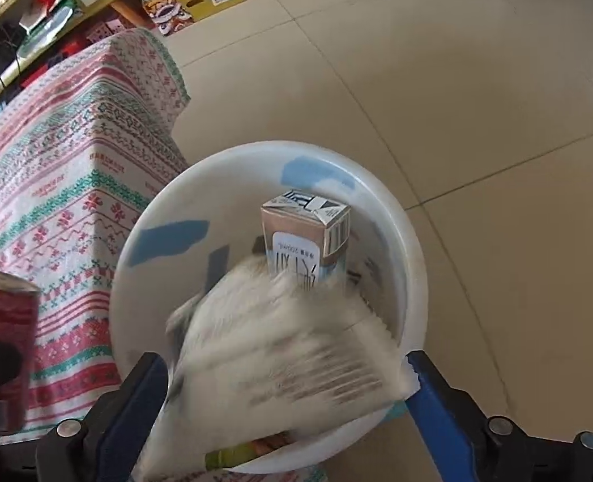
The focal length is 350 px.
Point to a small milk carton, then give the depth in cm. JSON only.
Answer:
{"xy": [308, 237], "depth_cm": 20.7}

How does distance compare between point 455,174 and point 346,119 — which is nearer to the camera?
point 455,174

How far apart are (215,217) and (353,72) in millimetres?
523

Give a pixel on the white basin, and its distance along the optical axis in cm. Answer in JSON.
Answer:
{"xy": [413, 262], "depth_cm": 15.9}

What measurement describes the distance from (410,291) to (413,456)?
0.347 m

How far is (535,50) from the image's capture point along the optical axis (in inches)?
22.52

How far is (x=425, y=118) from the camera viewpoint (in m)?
0.554

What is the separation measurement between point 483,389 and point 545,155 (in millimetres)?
404

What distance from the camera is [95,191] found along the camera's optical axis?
227 mm

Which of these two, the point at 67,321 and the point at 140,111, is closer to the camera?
the point at 67,321

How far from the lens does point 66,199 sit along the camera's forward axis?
23.1 cm

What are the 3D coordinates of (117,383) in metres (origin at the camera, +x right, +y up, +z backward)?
(-0.105, -0.082, -0.173)

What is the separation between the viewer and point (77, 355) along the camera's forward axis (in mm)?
176

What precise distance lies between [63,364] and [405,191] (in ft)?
1.589

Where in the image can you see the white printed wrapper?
(283, 364)

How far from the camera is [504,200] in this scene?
0.470 metres

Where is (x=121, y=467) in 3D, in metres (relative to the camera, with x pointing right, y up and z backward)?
(-0.044, -0.057, -0.066)

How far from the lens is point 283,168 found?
0.219 meters

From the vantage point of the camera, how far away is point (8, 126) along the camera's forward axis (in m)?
0.315

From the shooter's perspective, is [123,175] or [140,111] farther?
[140,111]
